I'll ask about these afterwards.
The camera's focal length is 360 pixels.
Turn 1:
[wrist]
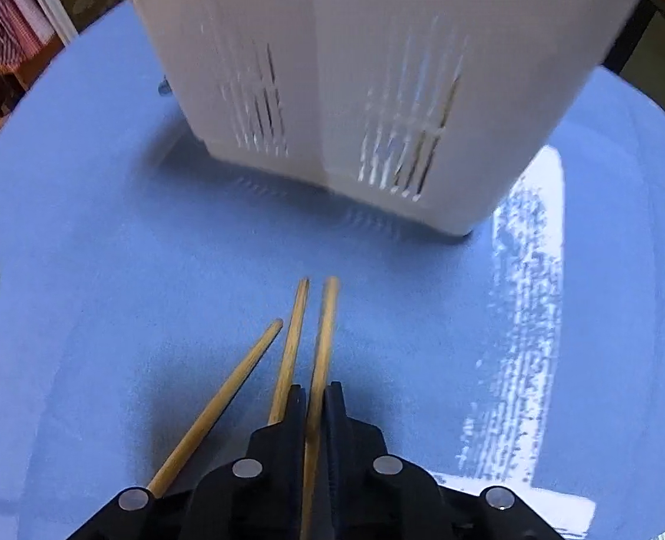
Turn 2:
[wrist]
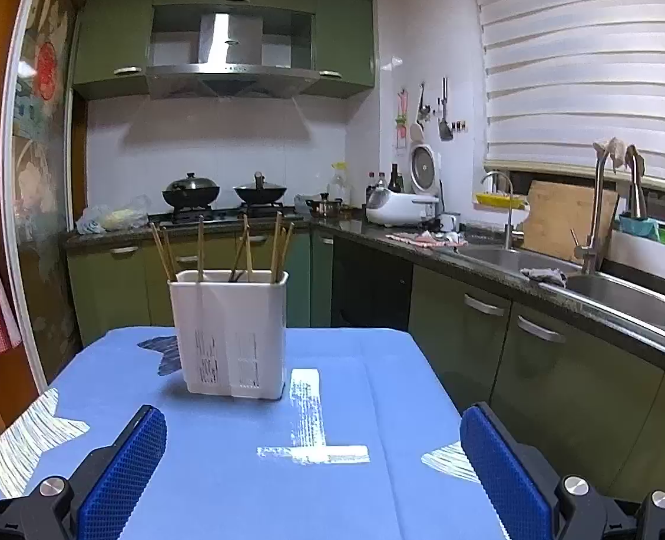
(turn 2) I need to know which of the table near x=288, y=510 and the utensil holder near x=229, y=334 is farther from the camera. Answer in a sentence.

The utensil holder is further away.

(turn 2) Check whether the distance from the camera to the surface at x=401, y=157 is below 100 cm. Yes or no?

no

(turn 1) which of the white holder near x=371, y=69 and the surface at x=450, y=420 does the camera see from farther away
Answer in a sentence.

The farther one is the surface at x=450, y=420.

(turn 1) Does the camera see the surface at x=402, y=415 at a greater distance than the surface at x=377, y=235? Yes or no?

no

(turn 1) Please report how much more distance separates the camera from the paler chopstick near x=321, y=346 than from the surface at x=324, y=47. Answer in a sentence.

I'd say 4.5 cm.

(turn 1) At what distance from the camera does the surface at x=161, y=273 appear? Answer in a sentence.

It's roughly 14.0 cm from the lens.

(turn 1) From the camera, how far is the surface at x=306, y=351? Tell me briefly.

12.9 cm, roughly.

